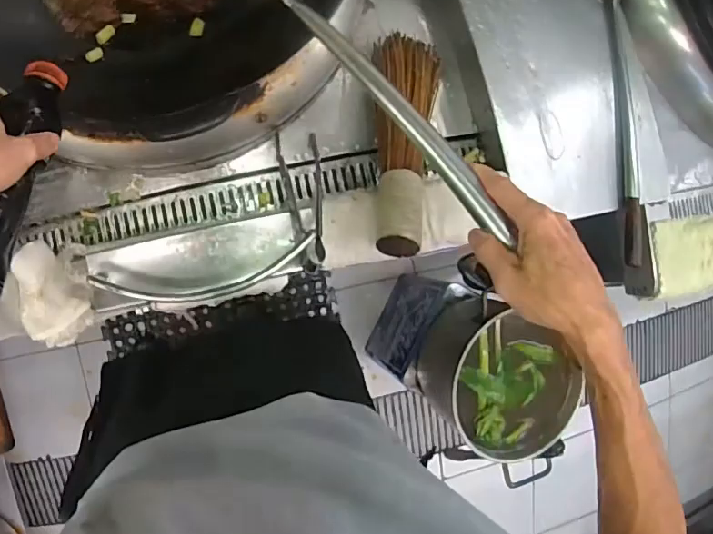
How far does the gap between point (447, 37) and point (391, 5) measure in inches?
3.37

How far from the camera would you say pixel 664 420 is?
1557mm

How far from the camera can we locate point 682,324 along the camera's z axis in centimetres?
166.7

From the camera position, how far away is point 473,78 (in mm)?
691

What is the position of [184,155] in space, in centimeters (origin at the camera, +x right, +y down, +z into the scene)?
(-20.0, -13.5, 63.5)

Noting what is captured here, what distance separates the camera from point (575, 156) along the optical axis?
691mm

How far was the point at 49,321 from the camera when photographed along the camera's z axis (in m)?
0.517

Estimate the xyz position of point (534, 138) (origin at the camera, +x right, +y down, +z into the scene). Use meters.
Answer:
(0.235, -0.163, 0.681)

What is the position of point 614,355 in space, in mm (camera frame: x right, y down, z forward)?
(178, 54, 346)

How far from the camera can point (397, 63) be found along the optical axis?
0.651 meters

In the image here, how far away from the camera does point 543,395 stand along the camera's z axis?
95.7 centimetres

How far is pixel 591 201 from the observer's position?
0.697 m

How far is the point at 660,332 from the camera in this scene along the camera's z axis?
1.622 metres
